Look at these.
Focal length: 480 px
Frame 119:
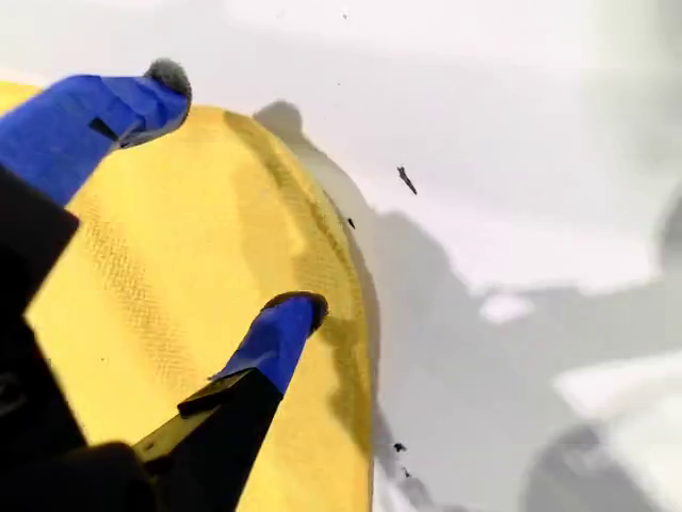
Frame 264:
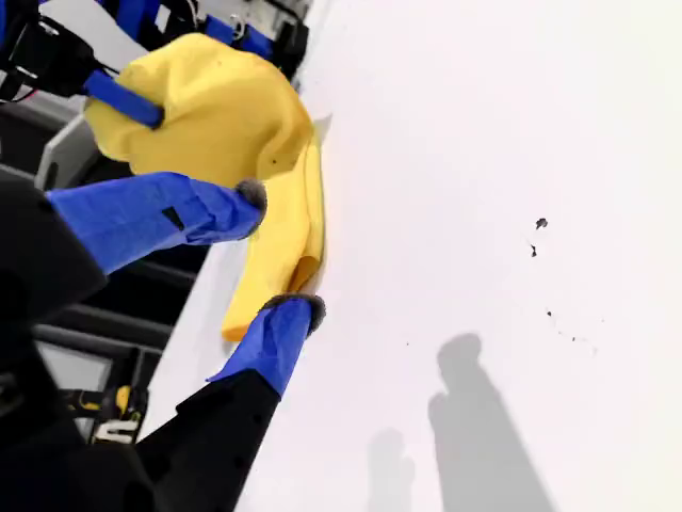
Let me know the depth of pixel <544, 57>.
172 mm

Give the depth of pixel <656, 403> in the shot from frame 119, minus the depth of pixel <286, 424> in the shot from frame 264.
-137 mm

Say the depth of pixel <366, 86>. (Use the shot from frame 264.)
348 mm

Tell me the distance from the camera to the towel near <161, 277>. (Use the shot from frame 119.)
203 mm

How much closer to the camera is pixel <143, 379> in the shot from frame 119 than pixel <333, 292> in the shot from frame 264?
45 mm

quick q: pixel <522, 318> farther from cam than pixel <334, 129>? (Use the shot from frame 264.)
no

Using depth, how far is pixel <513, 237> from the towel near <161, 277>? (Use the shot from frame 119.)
143 mm

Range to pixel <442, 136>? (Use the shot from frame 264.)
220 mm

